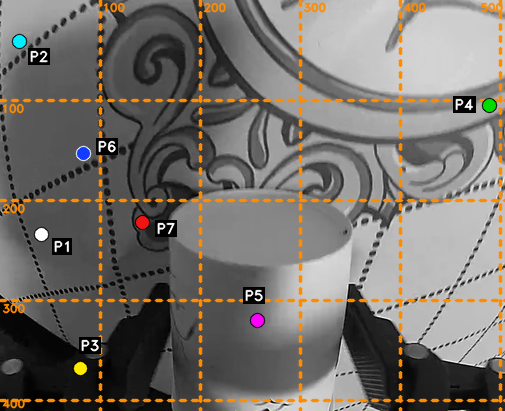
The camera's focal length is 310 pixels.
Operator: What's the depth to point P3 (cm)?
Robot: 6.0 cm
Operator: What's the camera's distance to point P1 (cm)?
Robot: 11.7 cm
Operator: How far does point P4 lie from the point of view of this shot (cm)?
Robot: 7.8 cm
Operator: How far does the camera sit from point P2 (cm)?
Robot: 7.7 cm
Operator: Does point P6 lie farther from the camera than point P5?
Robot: yes
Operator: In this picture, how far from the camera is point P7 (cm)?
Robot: 10.9 cm
